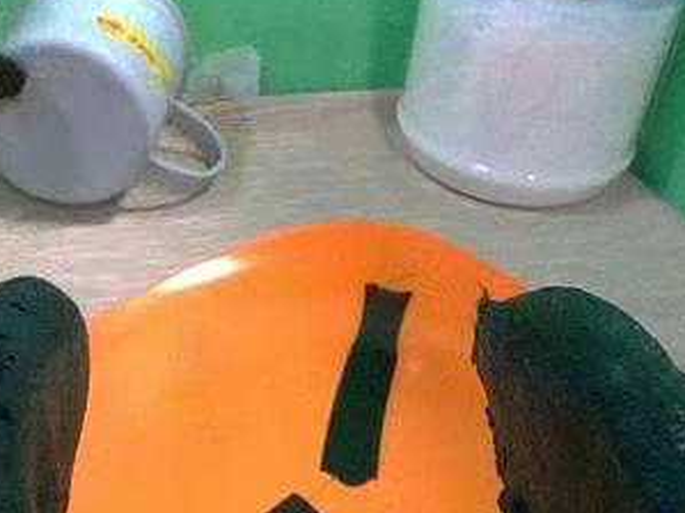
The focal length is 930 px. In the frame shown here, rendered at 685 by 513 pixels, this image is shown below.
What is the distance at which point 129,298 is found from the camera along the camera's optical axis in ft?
1.177

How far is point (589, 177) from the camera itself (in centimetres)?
43.4

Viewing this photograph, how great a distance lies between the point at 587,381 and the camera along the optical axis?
8.1cm

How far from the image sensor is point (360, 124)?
18.95 inches

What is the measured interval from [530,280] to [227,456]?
16.1 centimetres

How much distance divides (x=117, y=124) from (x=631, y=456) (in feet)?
1.034

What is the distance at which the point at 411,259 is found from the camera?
0.374 metres

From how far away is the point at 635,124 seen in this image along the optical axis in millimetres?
433

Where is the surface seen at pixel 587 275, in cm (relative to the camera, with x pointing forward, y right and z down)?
(40.2, 9.9, 0.8)

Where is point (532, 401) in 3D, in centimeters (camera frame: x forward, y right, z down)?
(9.1, 1.8, 1.4)

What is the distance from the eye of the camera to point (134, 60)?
359 millimetres

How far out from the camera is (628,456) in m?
0.073

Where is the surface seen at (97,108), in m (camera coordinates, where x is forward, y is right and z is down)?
(0.359, -0.097, -0.058)

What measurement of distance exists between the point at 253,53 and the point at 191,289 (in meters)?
0.172

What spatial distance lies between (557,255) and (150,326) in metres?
0.181

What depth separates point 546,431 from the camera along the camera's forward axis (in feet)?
0.289

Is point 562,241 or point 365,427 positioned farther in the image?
point 562,241

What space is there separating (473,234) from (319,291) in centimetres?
9.1

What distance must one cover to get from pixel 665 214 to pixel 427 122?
11.5 centimetres

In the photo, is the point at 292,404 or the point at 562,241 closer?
the point at 292,404
